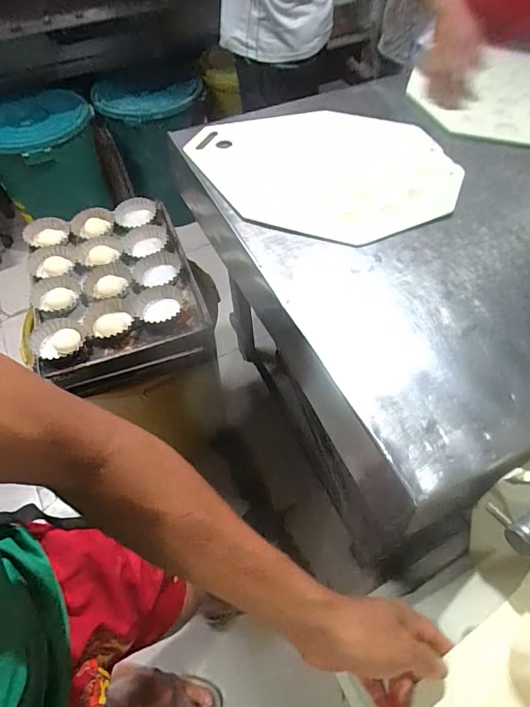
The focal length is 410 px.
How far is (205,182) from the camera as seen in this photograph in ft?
2.468

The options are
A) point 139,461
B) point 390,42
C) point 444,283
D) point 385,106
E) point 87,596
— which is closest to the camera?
point 139,461

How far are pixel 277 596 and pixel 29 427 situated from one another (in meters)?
0.224

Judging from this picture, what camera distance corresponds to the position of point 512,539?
0.386m

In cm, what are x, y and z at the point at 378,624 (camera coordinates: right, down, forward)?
(8.9, 21.2, 32.2)

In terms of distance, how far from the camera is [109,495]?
0.980ft

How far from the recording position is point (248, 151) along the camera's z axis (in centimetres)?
94.1

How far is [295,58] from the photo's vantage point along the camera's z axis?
1.204 m

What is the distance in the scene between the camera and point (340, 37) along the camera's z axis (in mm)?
2152

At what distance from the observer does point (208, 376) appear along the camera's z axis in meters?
0.880

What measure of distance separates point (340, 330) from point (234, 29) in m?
1.093

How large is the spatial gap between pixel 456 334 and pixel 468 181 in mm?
340

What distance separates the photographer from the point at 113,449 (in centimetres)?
29.7

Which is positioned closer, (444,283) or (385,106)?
(444,283)

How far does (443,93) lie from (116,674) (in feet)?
4.775

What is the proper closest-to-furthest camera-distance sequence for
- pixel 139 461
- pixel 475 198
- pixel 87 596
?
1. pixel 139 461
2. pixel 87 596
3. pixel 475 198

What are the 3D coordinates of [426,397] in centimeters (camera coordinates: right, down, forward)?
(19.3, 5.3, 49.1)

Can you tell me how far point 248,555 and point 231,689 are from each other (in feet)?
2.946

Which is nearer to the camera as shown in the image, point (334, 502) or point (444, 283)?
point (444, 283)

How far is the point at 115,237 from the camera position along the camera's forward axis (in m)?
0.941

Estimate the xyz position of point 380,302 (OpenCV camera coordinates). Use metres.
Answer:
(0.162, -0.071, 0.576)

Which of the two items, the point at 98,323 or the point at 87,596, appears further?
the point at 98,323

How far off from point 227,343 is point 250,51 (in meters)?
0.856
